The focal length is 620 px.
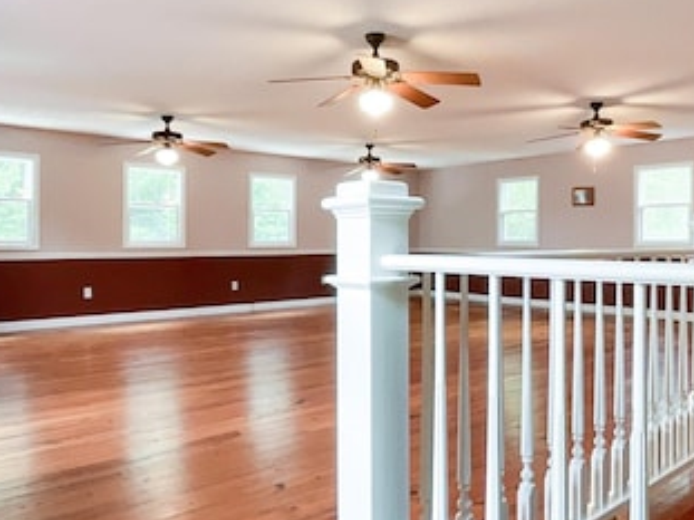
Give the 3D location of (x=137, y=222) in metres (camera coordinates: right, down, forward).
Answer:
(-2.48, -0.49, 7.62)

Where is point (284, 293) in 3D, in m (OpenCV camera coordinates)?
(-0.83, 0.44, 8.81)

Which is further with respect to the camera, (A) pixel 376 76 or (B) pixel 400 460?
(A) pixel 376 76

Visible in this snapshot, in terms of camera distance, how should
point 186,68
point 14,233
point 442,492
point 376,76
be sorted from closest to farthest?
point 442,492
point 376,76
point 186,68
point 14,233

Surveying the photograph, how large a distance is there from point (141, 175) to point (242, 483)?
5.66m

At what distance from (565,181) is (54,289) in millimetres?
6344

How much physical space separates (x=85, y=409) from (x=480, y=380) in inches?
97.8

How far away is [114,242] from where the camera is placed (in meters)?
7.43

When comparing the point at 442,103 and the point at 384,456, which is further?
the point at 442,103

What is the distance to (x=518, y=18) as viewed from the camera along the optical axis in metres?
3.19

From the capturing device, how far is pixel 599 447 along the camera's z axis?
1.98 m

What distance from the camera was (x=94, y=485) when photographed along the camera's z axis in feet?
9.05

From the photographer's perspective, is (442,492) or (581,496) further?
(581,496)

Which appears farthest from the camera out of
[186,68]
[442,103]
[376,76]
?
[442,103]

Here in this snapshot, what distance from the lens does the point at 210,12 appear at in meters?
3.22

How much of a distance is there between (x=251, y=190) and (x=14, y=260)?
2911 mm

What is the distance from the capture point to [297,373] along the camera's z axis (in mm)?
4770

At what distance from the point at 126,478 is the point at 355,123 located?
168 inches

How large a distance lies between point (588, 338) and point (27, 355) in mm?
4905

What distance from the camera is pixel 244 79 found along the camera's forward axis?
4.56 m

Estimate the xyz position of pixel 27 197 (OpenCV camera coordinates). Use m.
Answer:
(-3.39, -0.71, 6.91)

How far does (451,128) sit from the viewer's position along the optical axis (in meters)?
6.38

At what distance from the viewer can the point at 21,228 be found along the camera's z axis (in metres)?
6.91
